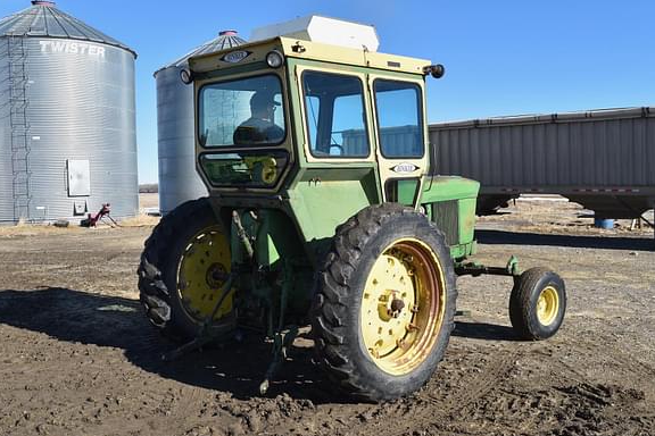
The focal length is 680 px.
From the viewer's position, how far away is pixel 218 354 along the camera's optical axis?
20.3 ft

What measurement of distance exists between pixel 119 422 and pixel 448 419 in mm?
2230

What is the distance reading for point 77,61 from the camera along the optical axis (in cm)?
2417

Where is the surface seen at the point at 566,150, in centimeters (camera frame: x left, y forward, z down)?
(-582, 1658, -164)

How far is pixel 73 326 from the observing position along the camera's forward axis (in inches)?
294

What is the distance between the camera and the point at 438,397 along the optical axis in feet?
16.6

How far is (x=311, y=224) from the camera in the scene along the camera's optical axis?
205 inches

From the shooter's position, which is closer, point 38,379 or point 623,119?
point 38,379

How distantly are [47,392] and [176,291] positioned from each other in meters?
1.44

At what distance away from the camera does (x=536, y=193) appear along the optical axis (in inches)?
677

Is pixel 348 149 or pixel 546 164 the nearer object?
pixel 348 149

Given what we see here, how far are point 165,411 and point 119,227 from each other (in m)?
20.3

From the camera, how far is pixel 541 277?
687 centimetres

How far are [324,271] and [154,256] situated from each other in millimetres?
2184

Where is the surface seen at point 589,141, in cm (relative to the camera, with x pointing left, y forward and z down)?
(-623, 1621, -182)

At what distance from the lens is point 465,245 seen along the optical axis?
7.21 meters

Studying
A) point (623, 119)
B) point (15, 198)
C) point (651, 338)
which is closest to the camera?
point (651, 338)

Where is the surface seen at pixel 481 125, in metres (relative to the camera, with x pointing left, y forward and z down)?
(-4.06, 17.94, -2.44)

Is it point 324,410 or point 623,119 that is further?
point 623,119

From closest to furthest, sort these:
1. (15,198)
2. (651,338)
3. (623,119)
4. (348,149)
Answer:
(348,149) → (651,338) → (623,119) → (15,198)

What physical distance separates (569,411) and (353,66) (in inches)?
119

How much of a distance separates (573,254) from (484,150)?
4.49 meters

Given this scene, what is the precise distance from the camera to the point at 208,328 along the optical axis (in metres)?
5.89
